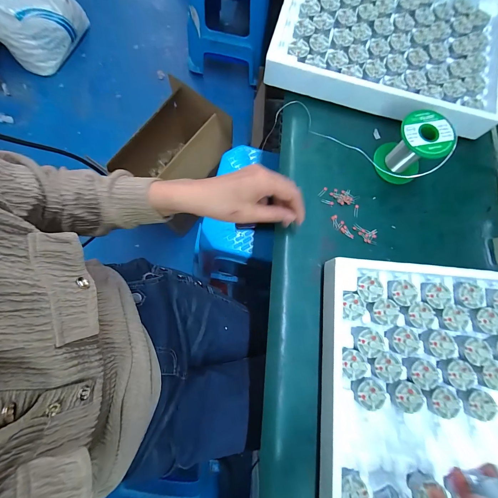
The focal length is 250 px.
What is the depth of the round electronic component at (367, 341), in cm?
30.0
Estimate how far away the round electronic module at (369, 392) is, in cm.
28.6
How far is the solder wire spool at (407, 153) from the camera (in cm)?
35.8
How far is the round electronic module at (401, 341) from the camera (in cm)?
30.2
